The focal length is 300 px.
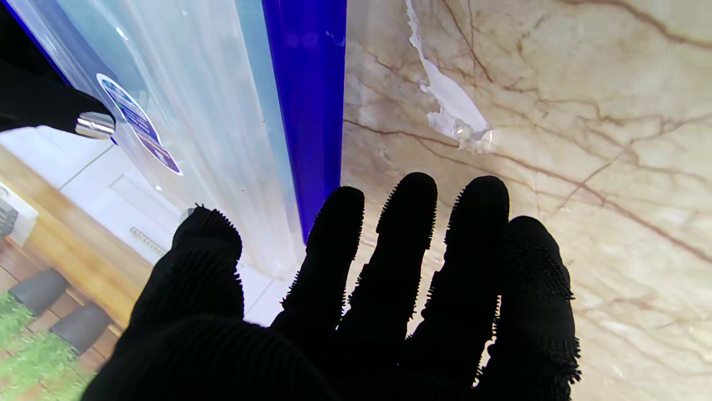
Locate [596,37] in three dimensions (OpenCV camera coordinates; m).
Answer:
(0.073, -0.051, 0.088)

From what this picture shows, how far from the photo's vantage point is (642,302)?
143 millimetres

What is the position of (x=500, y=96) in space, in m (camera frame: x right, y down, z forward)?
(0.058, -0.044, 0.115)

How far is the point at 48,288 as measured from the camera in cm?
40.0

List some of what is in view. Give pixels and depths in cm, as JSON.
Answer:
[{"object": "torn scrap", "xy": [454, 108], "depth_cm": 13.0}]

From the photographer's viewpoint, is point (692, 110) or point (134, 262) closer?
point (692, 110)

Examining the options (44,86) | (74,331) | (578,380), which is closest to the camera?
(44,86)

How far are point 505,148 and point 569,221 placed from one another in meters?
0.046

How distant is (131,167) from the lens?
1.624 feet

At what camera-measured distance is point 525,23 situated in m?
0.095

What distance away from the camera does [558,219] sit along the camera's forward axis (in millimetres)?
138

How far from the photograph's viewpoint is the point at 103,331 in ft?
1.275

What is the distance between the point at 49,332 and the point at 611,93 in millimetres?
568

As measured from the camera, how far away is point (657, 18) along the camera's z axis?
78 millimetres

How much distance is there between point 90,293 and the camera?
1.343 feet

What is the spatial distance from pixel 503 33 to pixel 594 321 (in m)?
0.167

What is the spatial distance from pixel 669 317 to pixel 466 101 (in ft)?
0.463

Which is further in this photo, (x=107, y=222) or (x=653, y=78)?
(x=107, y=222)
